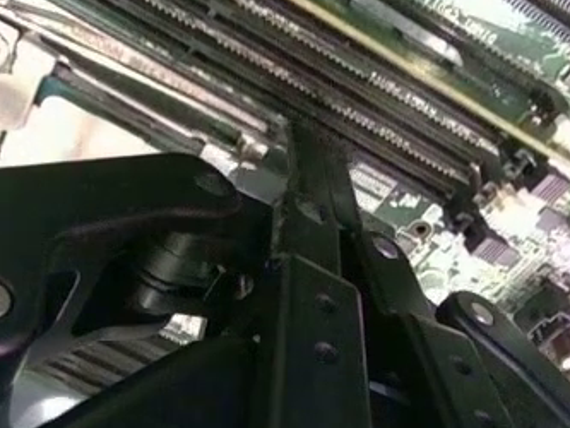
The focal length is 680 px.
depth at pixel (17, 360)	72mm
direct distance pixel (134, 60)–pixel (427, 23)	67mm
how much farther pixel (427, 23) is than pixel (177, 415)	70mm
